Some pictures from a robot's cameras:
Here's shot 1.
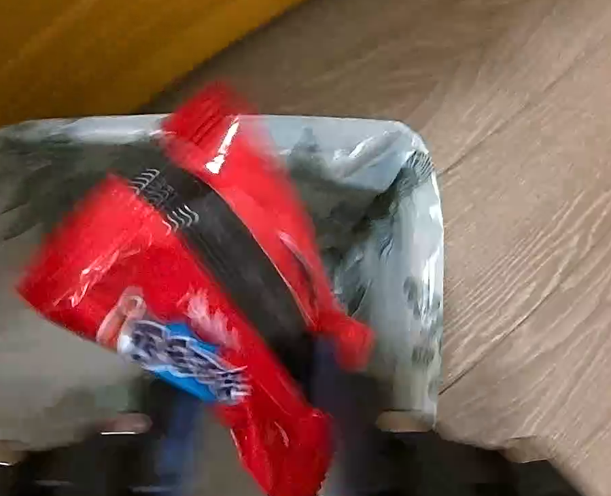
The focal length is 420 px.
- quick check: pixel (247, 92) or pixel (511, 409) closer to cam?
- Pixel (511, 409).
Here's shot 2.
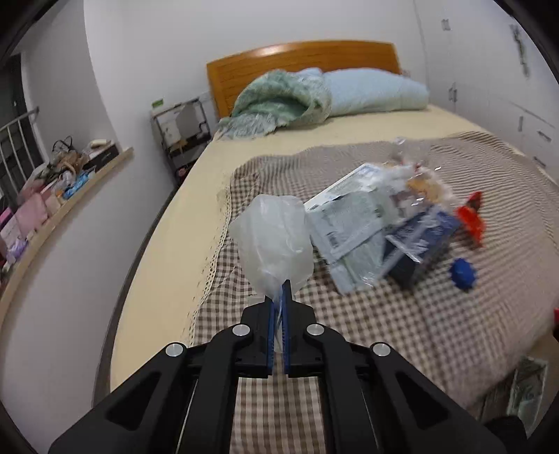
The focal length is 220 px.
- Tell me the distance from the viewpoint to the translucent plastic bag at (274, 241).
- Approx. 13.2 cm.
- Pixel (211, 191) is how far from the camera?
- Approx. 60.5 cm.
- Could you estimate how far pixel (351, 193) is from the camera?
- Approx. 29.2 cm.
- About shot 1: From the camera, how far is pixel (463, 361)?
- Approx. 31.5 cm.
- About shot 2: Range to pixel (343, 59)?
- Approx. 131.5 cm.
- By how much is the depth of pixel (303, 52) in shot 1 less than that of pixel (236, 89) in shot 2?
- 108.8 cm.
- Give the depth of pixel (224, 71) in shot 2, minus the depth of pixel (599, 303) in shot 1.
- 103.3 cm.
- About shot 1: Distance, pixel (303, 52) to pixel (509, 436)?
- Approx. 39.0 cm.
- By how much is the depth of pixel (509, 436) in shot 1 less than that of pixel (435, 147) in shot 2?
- 29.0 cm.
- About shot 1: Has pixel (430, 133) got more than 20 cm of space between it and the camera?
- Yes.
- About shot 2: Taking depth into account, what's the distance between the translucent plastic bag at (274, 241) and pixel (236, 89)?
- Approx. 180.6 cm.
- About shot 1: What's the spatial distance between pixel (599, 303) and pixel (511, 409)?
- Approx. 12.9 cm.
